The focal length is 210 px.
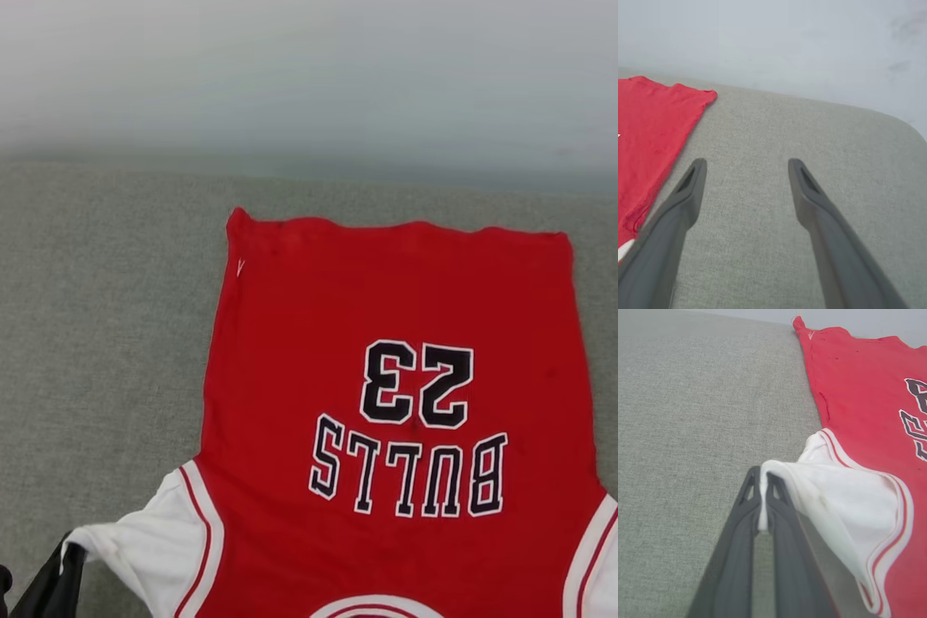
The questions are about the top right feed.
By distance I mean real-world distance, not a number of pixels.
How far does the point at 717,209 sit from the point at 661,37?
21.43 inches

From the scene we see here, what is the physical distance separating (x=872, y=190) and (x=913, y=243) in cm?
7.2

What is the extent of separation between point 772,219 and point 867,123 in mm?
269

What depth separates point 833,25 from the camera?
49.1 centimetres

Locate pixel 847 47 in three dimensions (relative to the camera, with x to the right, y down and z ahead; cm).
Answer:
(17.7, -25.7, 52.1)

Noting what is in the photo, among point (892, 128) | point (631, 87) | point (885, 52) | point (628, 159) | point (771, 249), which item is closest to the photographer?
point (771, 249)

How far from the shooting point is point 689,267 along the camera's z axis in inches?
7.41

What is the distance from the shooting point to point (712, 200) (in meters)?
0.232

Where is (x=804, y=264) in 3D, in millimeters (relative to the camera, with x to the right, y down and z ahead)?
(30, 108, 213)

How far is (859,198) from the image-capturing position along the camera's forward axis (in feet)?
0.906

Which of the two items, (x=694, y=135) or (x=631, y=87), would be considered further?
(x=631, y=87)

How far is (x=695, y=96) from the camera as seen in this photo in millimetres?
361

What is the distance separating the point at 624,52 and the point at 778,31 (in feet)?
1.505

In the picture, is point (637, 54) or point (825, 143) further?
point (637, 54)

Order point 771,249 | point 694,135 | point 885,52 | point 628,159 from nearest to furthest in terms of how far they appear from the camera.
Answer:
1. point 771,249
2. point 628,159
3. point 694,135
4. point 885,52

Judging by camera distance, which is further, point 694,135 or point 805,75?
point 805,75

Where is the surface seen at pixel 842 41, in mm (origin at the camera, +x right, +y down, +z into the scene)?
(165, -268, 512)

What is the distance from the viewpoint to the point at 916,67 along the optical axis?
0.540 m

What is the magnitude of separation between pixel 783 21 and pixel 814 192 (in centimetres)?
51.9

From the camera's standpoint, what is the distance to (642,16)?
49.5 centimetres

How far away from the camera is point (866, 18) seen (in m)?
0.476

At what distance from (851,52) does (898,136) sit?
257 millimetres

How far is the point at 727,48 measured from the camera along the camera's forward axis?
21.33 inches
